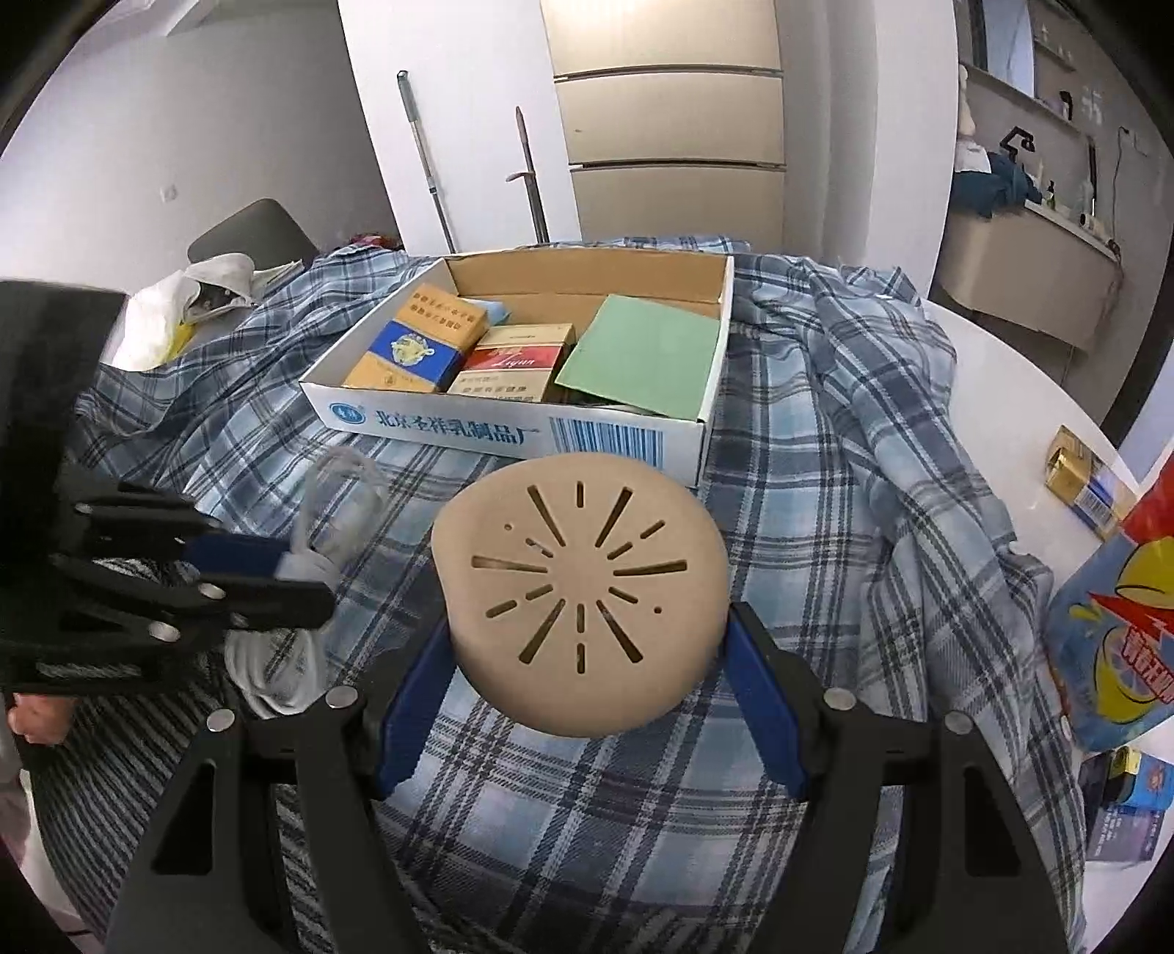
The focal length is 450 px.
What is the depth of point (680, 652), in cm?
10.0
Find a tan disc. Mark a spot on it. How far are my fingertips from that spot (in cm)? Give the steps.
Where the fingertips would meet: pixel (589, 614), depth ≈ 12.9 cm
Tan disc: pixel (585, 574), depth ≈ 11.3 cm
Forward = object depth − fingertip depth = 11.3 − 12.9 = -1.6 cm
Right of the fingertips ≈ -0.1 cm
Down from the fingertips ≈ -1.5 cm
Total distance = √(forward² + right² + down²) = √((-1.6)² + (-0.1)² + (-1.5)²) = 2.2 cm
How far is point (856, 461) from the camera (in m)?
0.178
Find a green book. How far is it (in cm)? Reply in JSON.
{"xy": [646, 356], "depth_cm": 22.4}
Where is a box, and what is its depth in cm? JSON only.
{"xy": [544, 286], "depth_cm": 33.5}
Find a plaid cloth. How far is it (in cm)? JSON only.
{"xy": [870, 541], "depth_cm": 16.4}
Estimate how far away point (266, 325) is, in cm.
37.6
